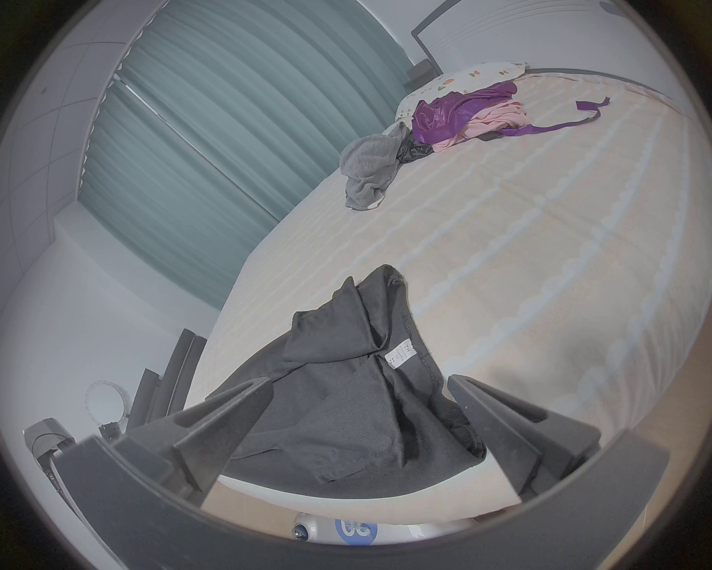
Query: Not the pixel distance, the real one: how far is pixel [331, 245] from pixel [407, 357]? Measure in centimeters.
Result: 32.8 cm.
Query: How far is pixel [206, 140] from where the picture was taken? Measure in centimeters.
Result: 104.1 cm.
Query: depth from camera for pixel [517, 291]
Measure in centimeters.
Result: 13.9 cm.
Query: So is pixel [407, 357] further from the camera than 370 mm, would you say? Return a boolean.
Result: False
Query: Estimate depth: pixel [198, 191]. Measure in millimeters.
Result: 1298 mm.
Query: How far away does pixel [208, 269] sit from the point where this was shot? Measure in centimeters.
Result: 183.2 cm.
